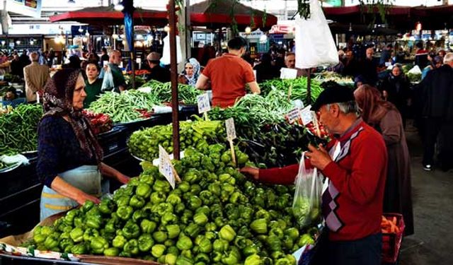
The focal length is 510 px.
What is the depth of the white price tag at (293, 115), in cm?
473.8
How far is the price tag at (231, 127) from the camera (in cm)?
346.1
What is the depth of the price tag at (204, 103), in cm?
460.5
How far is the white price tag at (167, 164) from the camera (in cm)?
258.4
